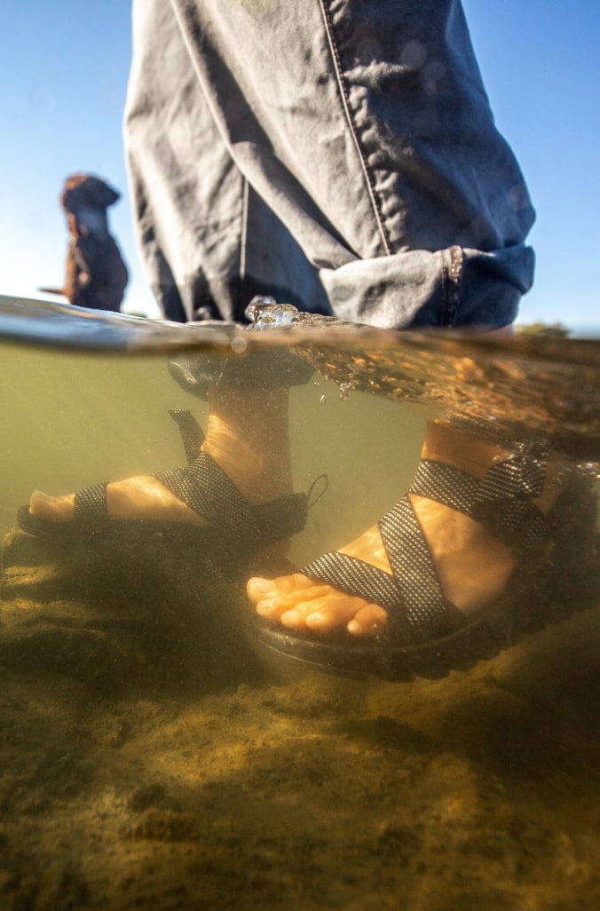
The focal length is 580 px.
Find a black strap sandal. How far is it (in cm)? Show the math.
Position in the image: (198, 496)
Opposite edges: (18, 513), (315, 502)
Span in the image = √((315 − 18)² + (513 − 502)²) = 297 px
Physical span ≈ 26.0 cm
Distance from the camera = focal length × physical span / span in the image = 580 × 26.0 / 297 = 50.8 cm
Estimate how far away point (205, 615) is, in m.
0.398
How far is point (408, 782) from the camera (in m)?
0.296
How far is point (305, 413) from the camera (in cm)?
56.8
